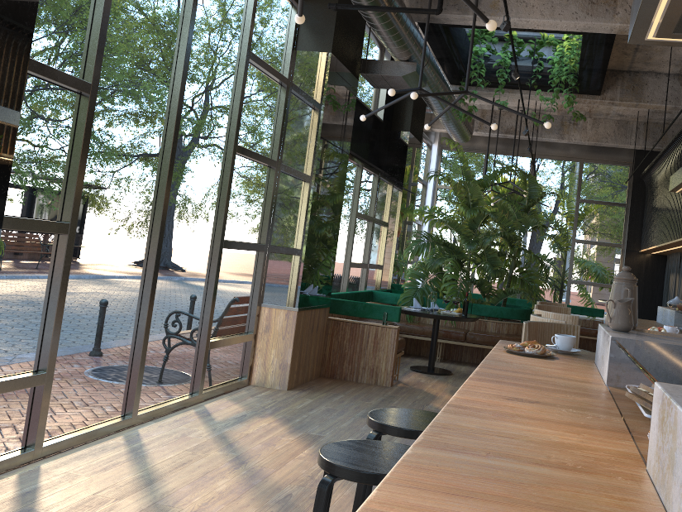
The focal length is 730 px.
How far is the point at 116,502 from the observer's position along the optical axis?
12.7 feet

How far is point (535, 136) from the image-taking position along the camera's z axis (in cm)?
1369

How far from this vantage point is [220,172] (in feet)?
20.4

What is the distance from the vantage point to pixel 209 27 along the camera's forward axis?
5705 millimetres

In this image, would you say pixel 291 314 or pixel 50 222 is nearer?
pixel 50 222

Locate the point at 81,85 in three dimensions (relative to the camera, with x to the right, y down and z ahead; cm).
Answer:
(-146, -97, 431)

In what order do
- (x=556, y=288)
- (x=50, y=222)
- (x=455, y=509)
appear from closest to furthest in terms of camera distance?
1. (x=455, y=509)
2. (x=50, y=222)
3. (x=556, y=288)

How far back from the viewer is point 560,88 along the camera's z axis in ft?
31.1

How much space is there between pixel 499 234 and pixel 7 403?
760 centimetres

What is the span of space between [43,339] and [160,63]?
1980mm

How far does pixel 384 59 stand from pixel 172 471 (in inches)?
292

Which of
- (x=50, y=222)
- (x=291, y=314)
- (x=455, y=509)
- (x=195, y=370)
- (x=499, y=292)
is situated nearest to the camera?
(x=455, y=509)

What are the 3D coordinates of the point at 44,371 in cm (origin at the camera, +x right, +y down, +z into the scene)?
(-165, 64, 441)

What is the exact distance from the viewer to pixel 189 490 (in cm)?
415

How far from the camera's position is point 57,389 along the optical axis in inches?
182

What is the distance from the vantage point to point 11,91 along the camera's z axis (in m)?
3.29

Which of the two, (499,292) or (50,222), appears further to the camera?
(499,292)

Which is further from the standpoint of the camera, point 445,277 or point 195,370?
point 445,277

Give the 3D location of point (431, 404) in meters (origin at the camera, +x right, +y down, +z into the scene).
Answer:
(0.89, 1.43, 7.18)

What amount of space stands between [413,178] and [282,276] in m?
4.98

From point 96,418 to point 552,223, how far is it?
11152mm

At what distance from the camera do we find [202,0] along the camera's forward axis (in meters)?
5.54

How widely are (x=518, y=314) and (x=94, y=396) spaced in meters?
6.89
